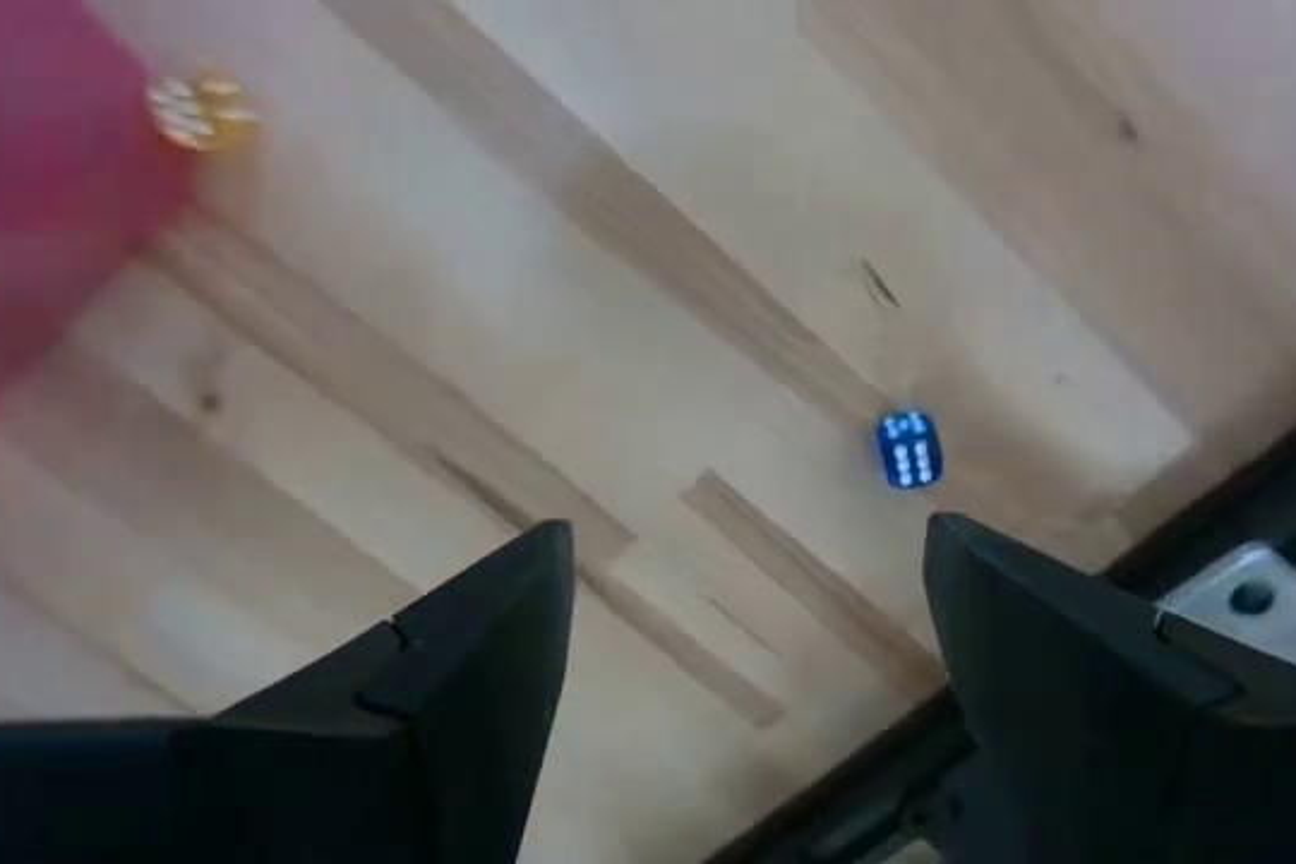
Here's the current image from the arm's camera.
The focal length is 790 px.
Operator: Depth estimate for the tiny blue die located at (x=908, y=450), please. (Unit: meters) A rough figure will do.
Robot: 0.19 meters
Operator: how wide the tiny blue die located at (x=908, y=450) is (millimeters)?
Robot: 14 millimeters
